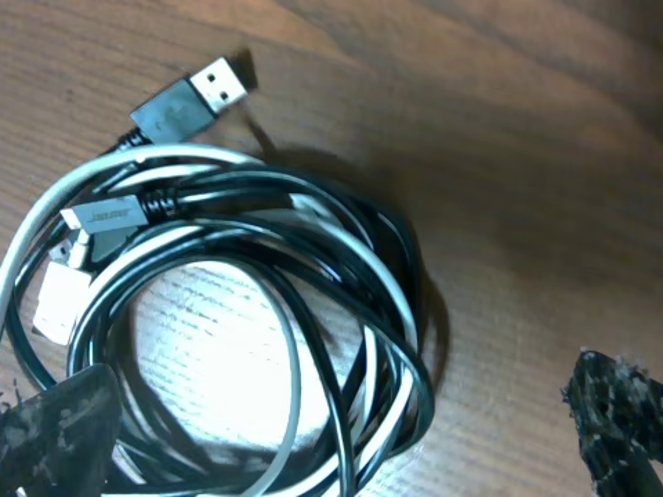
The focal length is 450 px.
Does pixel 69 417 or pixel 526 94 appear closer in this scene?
pixel 69 417

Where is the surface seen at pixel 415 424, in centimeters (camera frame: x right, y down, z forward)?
(2.5, 5.2, 13.2)

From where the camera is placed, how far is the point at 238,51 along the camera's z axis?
0.135 m

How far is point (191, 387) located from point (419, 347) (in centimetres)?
7.9

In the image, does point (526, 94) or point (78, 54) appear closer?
point (526, 94)

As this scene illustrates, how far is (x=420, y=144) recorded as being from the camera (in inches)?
5.05

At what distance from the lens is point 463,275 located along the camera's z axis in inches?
5.14

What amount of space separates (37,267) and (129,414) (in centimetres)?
6.2

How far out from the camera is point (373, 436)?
5.13 inches

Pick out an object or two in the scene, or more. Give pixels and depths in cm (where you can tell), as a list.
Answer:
- USB plug (192, 94): 12.9 cm
- black cord (399, 262)
- white cord (4, 269)

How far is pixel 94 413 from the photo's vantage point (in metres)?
0.085

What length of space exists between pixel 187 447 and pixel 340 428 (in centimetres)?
6.4

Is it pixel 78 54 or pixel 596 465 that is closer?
pixel 596 465

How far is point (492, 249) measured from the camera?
128mm

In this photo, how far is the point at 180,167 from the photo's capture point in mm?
133

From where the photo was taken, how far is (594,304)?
0.124 m

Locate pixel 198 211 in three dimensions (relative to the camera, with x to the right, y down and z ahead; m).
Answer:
(-0.040, -0.011, 0.134)

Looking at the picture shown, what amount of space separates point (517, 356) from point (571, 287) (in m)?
0.025
